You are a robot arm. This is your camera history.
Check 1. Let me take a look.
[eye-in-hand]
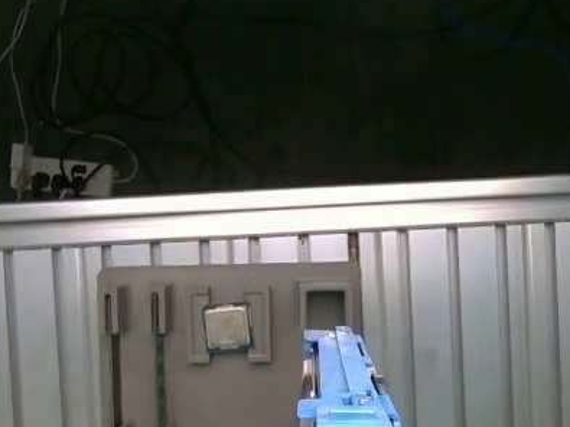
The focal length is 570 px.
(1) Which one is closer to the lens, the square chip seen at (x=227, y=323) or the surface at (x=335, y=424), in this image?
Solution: the surface at (x=335, y=424)
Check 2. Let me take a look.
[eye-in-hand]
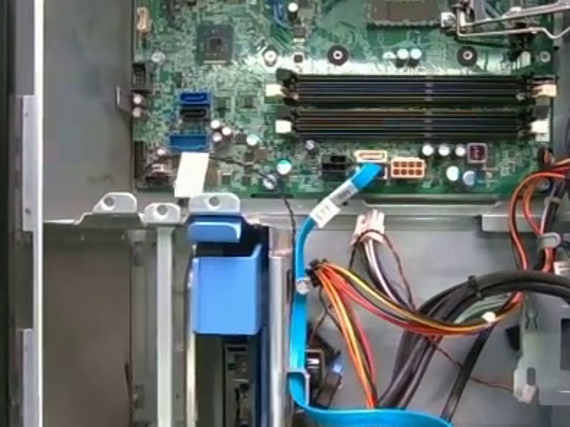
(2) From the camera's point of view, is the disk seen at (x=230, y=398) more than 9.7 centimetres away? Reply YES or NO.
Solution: YES
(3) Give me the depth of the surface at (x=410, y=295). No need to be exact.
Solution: 33 centimetres
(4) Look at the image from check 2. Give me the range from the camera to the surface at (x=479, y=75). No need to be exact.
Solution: 33 centimetres
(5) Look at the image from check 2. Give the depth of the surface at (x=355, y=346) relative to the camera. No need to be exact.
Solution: 27 centimetres
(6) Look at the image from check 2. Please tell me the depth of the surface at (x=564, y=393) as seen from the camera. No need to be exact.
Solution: 28 centimetres
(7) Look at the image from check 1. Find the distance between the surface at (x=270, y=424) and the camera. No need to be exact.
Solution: 45 centimetres
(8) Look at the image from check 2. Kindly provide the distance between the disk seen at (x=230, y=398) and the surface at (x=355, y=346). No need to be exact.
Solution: 9 centimetres
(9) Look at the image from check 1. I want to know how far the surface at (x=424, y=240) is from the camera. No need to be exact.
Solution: 46 centimetres
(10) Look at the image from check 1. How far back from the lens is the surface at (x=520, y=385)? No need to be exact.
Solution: 45 centimetres
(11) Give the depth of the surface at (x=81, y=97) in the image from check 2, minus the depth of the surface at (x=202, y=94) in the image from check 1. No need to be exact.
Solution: -104 centimetres
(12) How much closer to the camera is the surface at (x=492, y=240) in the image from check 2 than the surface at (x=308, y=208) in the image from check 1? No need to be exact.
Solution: 13 centimetres
